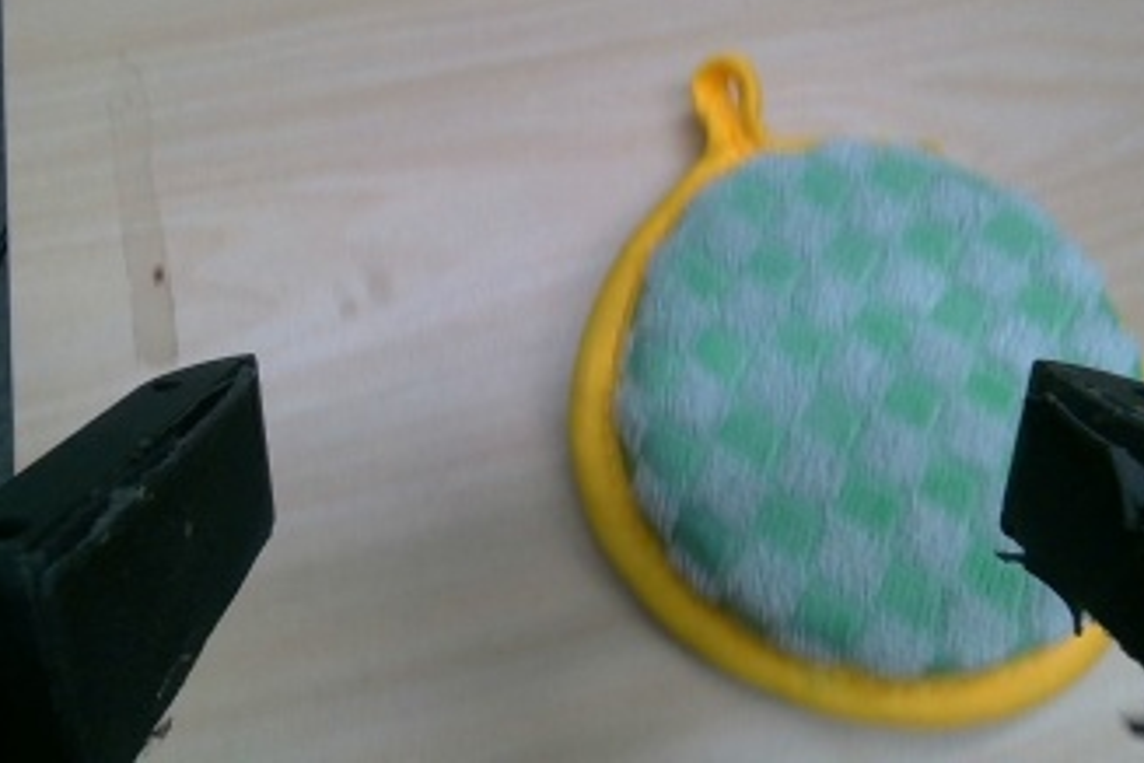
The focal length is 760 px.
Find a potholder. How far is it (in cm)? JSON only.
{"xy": [841, 295], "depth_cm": 15.3}
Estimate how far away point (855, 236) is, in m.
0.158
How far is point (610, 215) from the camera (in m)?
0.192
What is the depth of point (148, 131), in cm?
19.8
